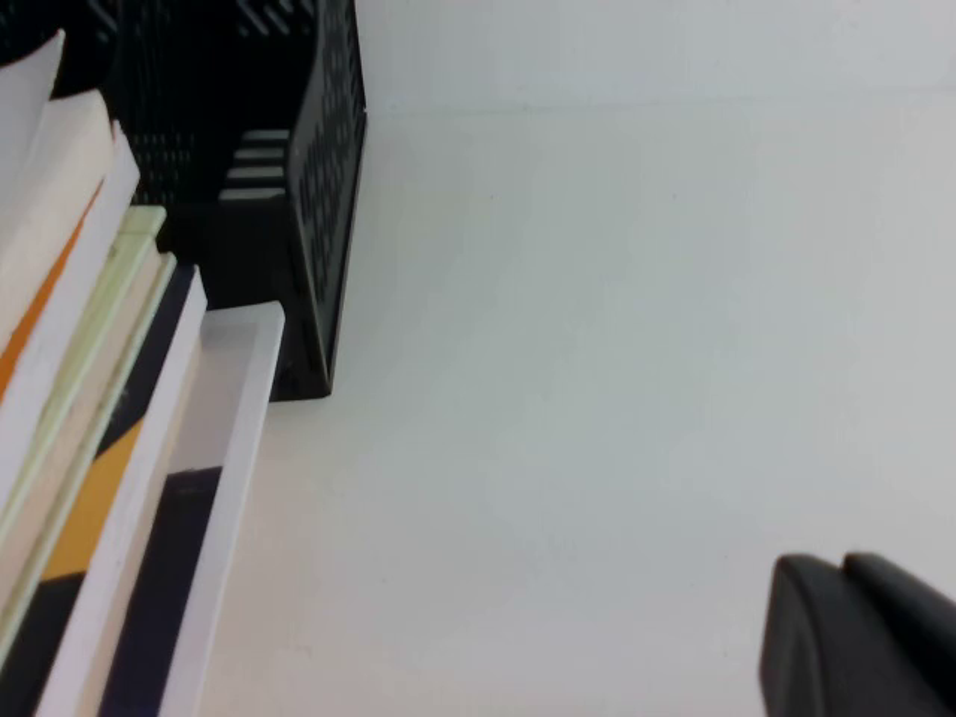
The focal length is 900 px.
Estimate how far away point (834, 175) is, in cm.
51.6
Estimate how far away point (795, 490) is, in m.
0.346
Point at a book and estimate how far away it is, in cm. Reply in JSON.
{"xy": [32, 357], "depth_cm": 21.8}
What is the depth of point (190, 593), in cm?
25.4
